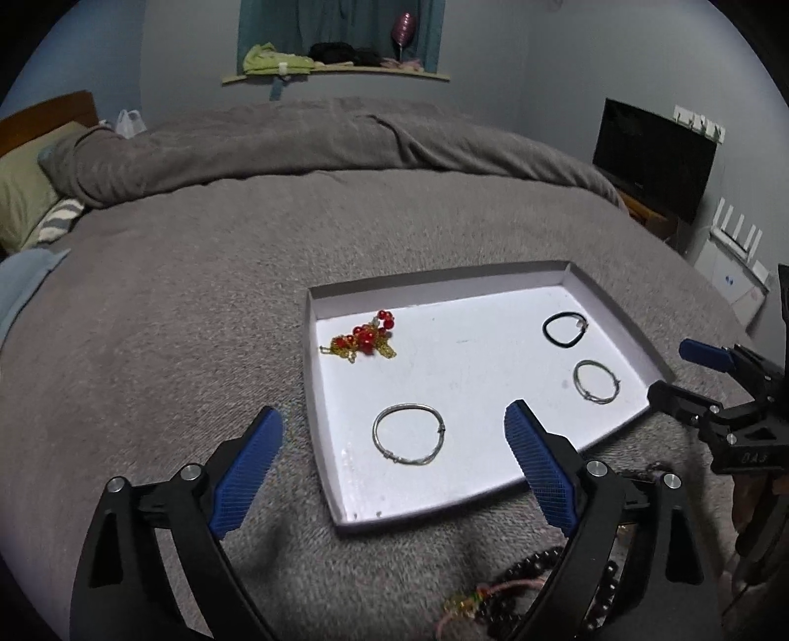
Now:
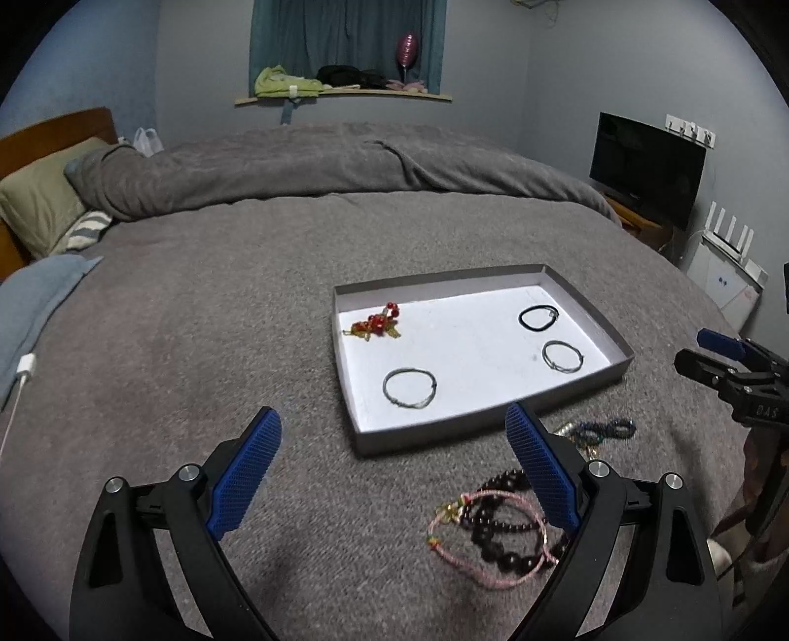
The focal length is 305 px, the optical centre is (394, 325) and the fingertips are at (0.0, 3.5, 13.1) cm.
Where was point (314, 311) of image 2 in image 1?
[286, 318]
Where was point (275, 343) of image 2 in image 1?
[235, 364]
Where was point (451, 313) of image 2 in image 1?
[460, 321]
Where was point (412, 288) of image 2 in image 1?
[410, 289]
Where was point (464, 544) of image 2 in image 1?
[479, 638]
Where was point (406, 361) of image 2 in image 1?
[404, 393]
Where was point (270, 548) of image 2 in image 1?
out of view
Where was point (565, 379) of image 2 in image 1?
[600, 412]
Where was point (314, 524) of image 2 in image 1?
[289, 624]
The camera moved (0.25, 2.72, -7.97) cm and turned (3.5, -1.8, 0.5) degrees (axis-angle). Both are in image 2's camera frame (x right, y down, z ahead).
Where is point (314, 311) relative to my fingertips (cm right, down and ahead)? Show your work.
Match in image 1: (286, 318)
Lens distortion: small
With the camera's turn undone = (286, 318) rotated by (-3.5, 1.8, -0.5) degrees = (297, 338)
Parallax in y = 338 − 311 = 27 px
Pixels from centre = 338 − 325 = 13 px
Depth = (focal length × move down − pixels from centre × move ahead) / parallax = (305 × 2.72 − 13 × (-7.97)) / 27 = (829.6 − (-103.61)) / 27 = 933.21 / 27 = 34.6 cm
Right of the camera ≈ -9.3 cm
Down from the camera ≈ -1.6 cm
Offset = (right, down, depth) − fingertips = (-9.3, -1.6, 34.6) − (0.0, 3.5, 13.1) = (-9.3, -5.1, 21.5) cm
Between the fingers? no
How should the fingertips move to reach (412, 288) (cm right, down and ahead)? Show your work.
Match in image 1: (410, 289)
Lens distortion: small
With the camera's turn undone = (410, 289) rotated by (-3.5, 1.8, -0.5) degrees = (419, 308)
Parallax in y = 308 − 288 = 20 px
Pixels from centre = 308 − 325 = -17 px
Depth = (focal length × move down − pixels from centre × move ahead) / parallax = (305 × 2.72 − (-17) × (-7.97)) / 20 = (829.6 − 135.49) / 20 = 694.11 / 20 = 34.7 cm
Right of the camera = (x − centre x) × depth / focal length = (412 − 394) × 34.7 / 305 = 2.0 cm
Down from the camera = (y − centre y) × depth / focal length = (288 − 325) × 34.7 / 305 = -4.2 cm
Offset = (right, down, depth) − fingertips = (2.0, -4.2, 34.7) − (0.0, 3.5, 13.1) = (2.0, -7.7, 21.6) cm
Between the fingers? no
